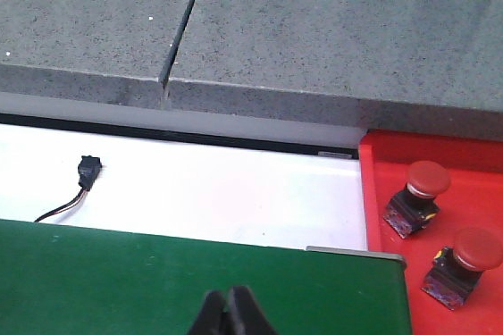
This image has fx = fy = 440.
Question: If the gripper shifted slightly right, as seen from its camera, would its distance to the red button at pixel 479,250 become smaller or larger?
[A] smaller [B] larger
Answer: [A]

Question: Would turning the camera to the left make the red button at pixel 479,250 drift toward the edge of the frame?
[A] no [B] yes
Answer: [B]

